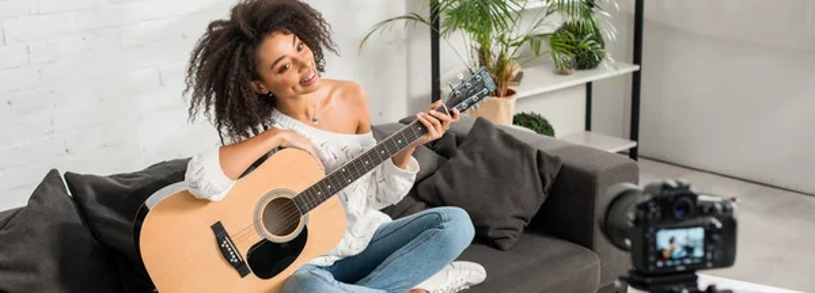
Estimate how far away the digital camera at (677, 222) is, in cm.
144.5
